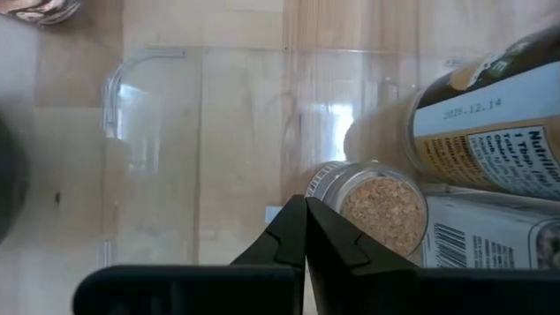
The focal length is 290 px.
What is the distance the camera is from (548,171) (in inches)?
3.03

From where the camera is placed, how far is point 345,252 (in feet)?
0.21

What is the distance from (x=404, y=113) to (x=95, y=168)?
0.568 ft

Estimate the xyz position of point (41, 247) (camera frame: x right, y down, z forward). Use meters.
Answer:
(-0.130, 0.049, 0.154)

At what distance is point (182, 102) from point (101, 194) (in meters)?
0.07

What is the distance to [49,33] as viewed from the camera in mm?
155

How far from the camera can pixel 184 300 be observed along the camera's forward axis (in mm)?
36

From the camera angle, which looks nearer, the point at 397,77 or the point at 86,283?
the point at 86,283

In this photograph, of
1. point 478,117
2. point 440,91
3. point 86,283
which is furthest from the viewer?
point 440,91

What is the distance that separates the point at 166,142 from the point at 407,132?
0.423 ft

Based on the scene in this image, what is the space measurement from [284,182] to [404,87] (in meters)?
0.09

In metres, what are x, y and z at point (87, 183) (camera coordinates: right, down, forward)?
(-0.105, 0.014, 0.155)

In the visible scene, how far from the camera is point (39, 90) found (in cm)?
15.5

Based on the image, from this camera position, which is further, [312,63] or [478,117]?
[312,63]

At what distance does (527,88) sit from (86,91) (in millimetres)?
191

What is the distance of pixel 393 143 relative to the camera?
0.16 meters

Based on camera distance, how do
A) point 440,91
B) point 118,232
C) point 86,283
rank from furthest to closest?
point 118,232 > point 440,91 > point 86,283

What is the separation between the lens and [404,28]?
6.38 inches

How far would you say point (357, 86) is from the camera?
0.527 feet

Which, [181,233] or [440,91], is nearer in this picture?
[440,91]

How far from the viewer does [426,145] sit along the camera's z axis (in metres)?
0.13

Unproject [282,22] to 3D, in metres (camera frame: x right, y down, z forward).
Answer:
(0.001, -0.075, 0.160)

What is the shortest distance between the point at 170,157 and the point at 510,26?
20.7cm
